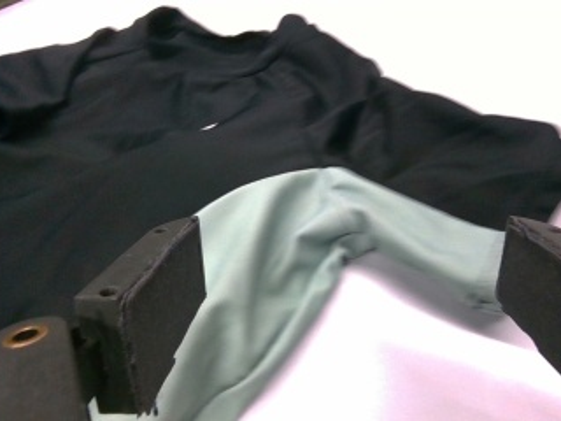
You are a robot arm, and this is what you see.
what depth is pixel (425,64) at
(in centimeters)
26 centimeters, roughly.

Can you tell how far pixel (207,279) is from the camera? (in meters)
It's roughly 0.13 meters from the lens.

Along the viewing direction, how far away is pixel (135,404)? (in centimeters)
About 7 centimeters.

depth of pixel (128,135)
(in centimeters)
Pixel (128,135) sits about 23 centimeters away.

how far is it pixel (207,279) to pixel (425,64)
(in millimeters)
Straight line: 218 millimeters.

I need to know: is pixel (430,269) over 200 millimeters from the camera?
No.

